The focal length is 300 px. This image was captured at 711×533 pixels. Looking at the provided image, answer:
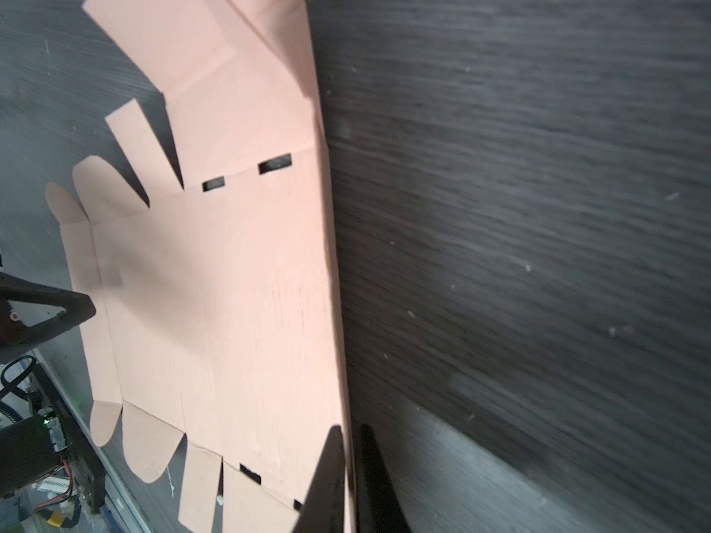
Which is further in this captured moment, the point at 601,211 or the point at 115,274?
the point at 115,274

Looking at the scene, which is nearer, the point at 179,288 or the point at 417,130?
the point at 417,130

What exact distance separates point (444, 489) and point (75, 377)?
0.40 m

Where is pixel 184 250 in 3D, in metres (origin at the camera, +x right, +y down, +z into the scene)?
(-0.087, -0.007, 0.151)

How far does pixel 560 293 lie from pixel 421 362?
0.155ft

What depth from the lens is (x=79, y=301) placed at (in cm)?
18.3

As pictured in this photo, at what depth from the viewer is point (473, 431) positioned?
99 mm

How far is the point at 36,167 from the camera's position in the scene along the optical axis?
0.909ft

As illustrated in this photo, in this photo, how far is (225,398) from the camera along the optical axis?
153 millimetres

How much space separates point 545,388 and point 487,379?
0.01 m

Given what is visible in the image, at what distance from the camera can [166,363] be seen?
18.4cm

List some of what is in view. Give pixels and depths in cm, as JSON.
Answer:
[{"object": "peach box blank", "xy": [221, 300], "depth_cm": 14.0}]

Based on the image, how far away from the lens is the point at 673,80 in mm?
65

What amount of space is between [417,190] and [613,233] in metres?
0.05

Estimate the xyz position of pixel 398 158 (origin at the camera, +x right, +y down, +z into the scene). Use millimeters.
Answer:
(14, -33, 97)

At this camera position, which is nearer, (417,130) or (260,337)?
(417,130)

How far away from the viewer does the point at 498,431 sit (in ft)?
0.31

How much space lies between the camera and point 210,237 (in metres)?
0.14
